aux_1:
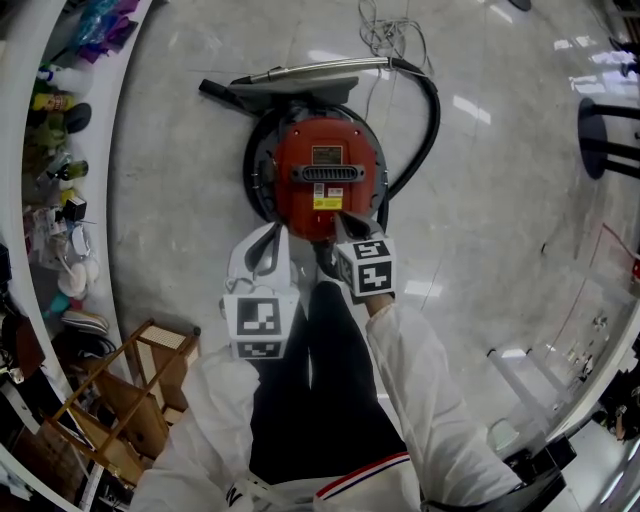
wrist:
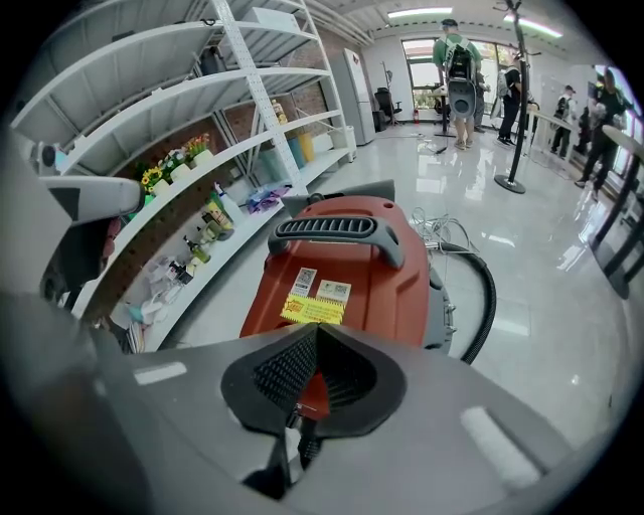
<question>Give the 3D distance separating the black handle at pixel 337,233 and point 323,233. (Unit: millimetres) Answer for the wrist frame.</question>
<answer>Approx. 13 millimeters.</answer>
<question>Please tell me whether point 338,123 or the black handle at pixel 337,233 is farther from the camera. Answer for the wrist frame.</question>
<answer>Point 338,123.</answer>
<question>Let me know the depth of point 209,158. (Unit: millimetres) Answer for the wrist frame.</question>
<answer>Approx. 553 millimeters.</answer>
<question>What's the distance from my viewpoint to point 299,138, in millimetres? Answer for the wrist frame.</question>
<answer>Approx. 1204 millimeters.</answer>
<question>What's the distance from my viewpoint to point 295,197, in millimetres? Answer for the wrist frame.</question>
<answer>Approx. 346 millimeters.</answer>
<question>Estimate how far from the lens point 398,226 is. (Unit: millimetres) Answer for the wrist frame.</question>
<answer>Approx. 158 millimeters.</answer>
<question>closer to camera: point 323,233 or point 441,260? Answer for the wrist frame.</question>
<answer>Point 323,233.</answer>
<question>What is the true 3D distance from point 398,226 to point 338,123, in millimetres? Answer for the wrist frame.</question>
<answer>Approx. 2679 millimeters.</answer>
